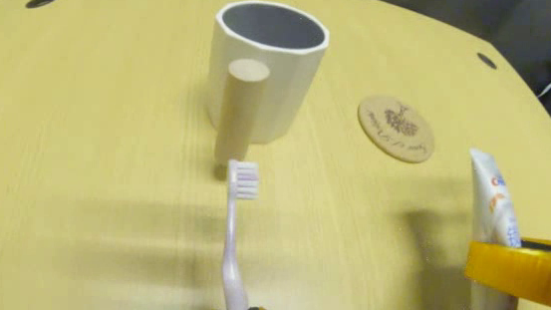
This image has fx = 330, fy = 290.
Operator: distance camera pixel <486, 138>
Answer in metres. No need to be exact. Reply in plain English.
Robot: It's roughly 0.37 m from the lens.
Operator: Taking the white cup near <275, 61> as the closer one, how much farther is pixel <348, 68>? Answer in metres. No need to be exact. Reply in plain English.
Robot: 0.17 m, approximately.
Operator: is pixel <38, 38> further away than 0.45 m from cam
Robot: Nope
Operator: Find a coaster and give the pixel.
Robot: <397, 129>
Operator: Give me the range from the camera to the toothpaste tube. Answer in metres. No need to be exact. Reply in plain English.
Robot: Close to 0.16 m.
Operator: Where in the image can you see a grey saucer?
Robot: This image doesn't seem to have a grey saucer in it.
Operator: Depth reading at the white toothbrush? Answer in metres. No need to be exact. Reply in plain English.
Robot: 0.14 m or so.
